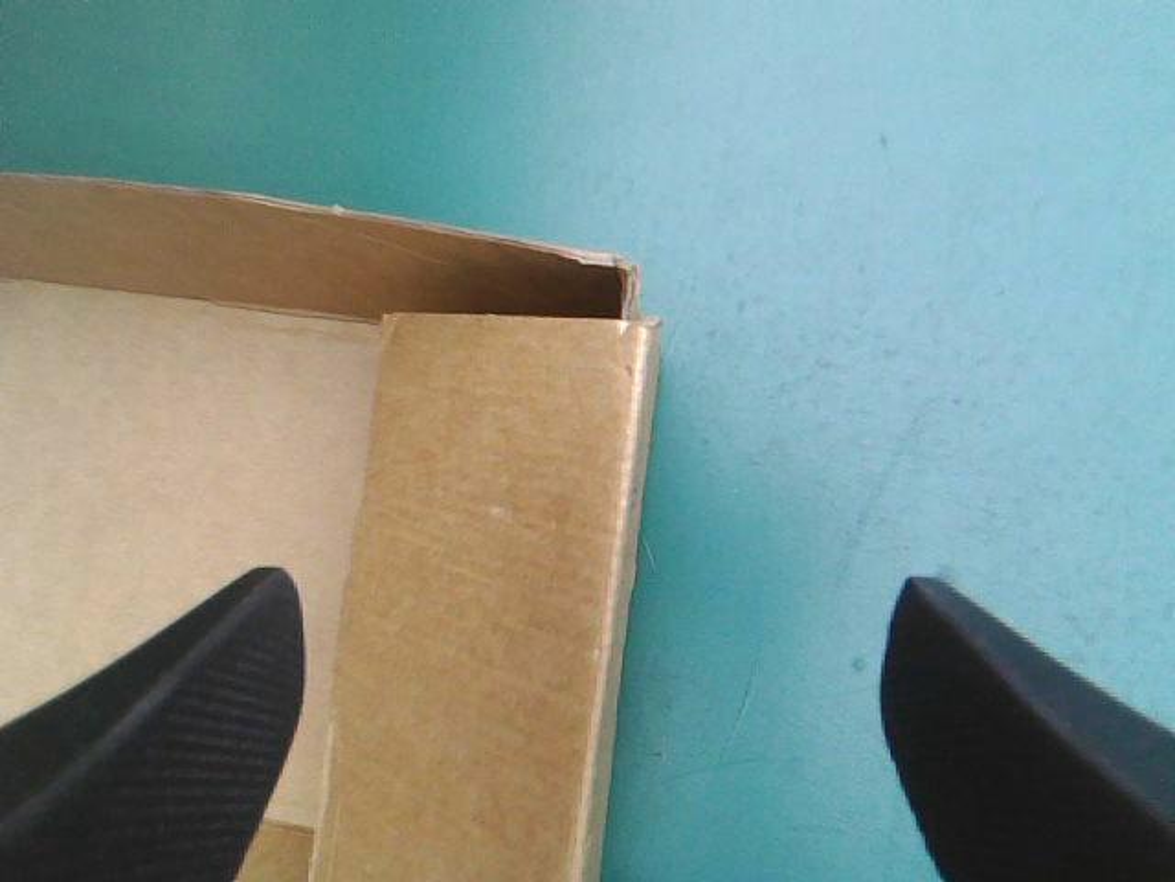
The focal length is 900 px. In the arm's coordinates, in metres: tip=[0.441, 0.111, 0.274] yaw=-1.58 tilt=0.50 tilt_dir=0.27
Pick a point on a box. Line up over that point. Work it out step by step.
Box: at (397, 412)
Spot straight below the gripper: (666, 557)
Offset right in the picture ≈ -0.067 m
Offset up in the picture ≈ 0.041 m
Picture right, in the arm's axes = (cos(yaw), sin(yaw)) = (cos(-1.58), sin(-1.58)) = (-0.009, -1.000)
Picture up, in the arm's axes = (-sin(yaw), cos(yaw)) = (1.000, -0.009)
Move = offset right · picture right + offset up · picture up = -0.067 · (-0.009, -1.000) + 0.041 · (1.000, -0.009) = (0.042, 0.067) m
New position = tip + move = (0.441, 0.111) + (0.042, 0.067) = (0.483, 0.178) m
Distance to move = √(0.042² + 0.067²) = 0.079 m
Lined up already (within 0.02 m)? 0.079 ≥ 0.02, so no
